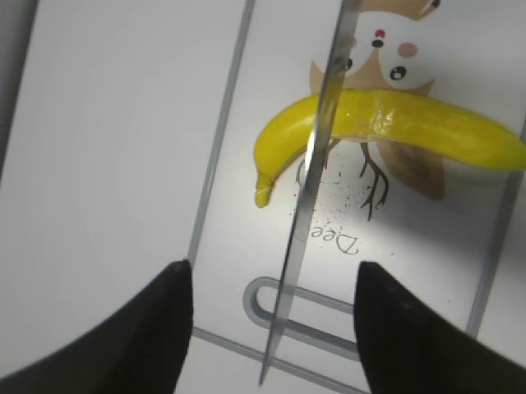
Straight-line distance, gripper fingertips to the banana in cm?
18.8 centimeters

